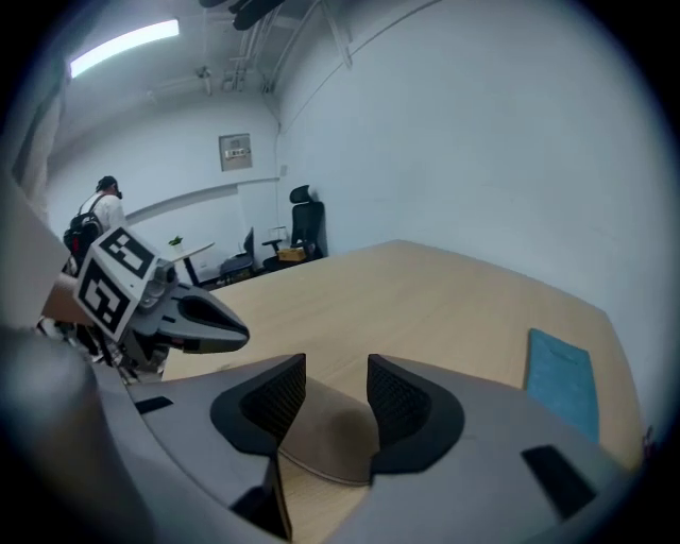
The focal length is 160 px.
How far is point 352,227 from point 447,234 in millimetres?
790

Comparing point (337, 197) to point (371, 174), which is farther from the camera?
point (337, 197)

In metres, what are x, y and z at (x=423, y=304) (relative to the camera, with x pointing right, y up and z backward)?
(0.192, -0.059, -0.334)

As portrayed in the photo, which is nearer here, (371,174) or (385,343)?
(385,343)

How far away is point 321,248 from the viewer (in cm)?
191.8

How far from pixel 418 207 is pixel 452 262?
390mm

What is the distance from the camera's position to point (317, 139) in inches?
52.21

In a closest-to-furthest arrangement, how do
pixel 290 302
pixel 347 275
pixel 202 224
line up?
pixel 290 302 → pixel 347 275 → pixel 202 224

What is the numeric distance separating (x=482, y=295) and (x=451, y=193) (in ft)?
1.70

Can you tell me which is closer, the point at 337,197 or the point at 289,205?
the point at 337,197

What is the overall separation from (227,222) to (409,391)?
9.444 feet

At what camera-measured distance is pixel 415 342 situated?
0.795 feet

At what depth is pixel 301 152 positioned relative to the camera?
1646mm

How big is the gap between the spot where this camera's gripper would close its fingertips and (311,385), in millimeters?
130

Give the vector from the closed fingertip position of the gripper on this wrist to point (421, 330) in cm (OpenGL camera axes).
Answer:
(15.7, -4.3, -15.7)

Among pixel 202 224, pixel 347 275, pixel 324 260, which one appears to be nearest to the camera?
pixel 347 275

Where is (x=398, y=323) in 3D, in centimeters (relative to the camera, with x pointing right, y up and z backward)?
(11.6, -8.7, -28.9)

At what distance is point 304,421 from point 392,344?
0.560ft

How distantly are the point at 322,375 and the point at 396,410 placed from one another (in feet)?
0.51

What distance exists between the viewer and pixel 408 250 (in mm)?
712

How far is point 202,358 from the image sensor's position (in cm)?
22.3

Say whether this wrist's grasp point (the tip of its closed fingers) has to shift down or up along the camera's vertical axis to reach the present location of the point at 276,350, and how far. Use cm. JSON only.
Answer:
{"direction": "down", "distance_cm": 7.0}

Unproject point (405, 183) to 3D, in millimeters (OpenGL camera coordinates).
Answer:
(372, 525, -775)

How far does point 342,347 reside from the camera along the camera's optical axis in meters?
0.25

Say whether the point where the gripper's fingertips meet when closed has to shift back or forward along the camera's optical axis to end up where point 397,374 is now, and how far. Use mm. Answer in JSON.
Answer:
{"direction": "back", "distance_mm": 28}

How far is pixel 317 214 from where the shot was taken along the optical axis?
171.4 centimetres

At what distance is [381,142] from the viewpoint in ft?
2.59
